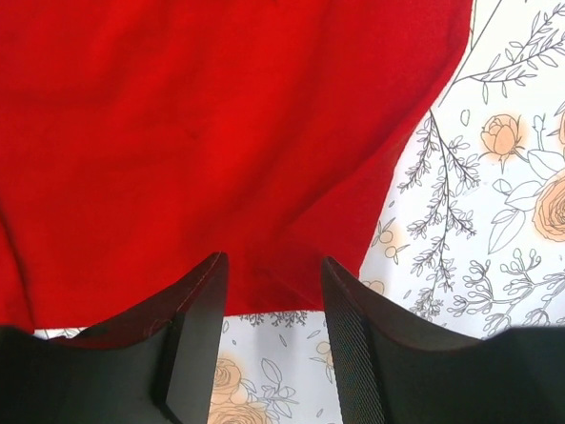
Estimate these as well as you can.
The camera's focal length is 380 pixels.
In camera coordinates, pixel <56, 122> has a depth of 14.6 cm.
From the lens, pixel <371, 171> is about 16.6 cm away.
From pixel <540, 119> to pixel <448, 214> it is 5.6 cm.
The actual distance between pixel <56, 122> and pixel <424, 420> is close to 15.9 cm.
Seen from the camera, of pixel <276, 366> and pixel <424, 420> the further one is pixel <276, 366>.
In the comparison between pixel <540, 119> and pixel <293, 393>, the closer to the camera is pixel <540, 119>.
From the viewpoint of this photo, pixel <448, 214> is 17.9 cm away.
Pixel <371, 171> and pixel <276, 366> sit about 11.9 cm from each other.
